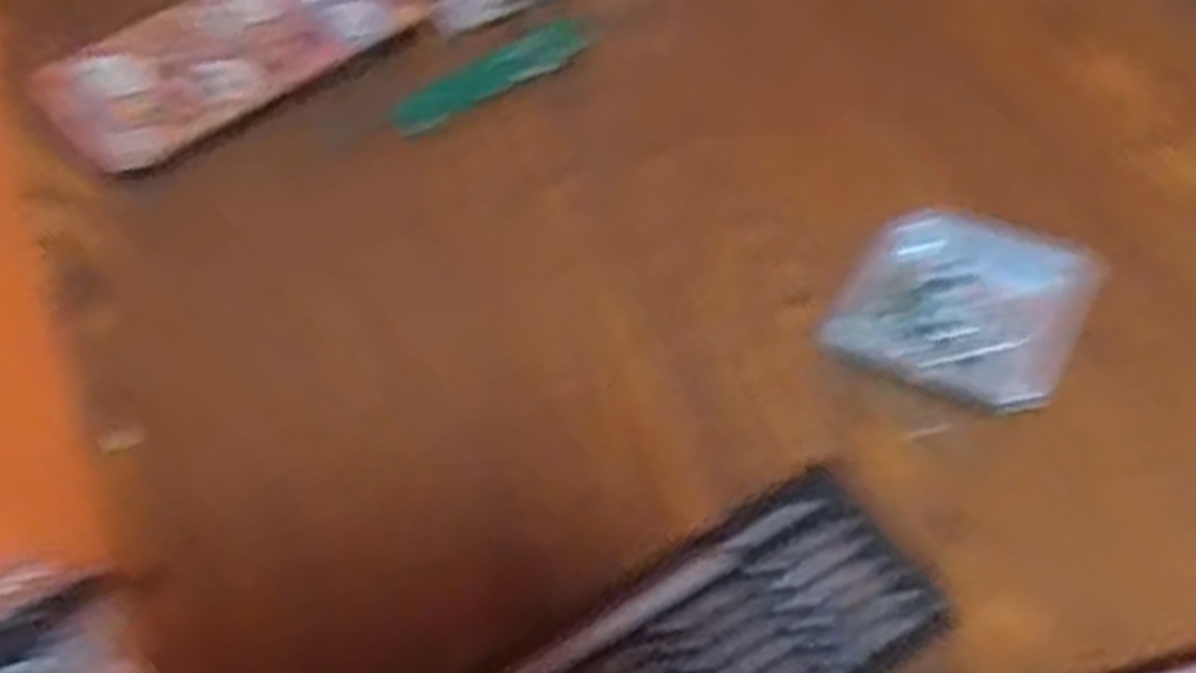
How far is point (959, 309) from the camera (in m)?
0.43
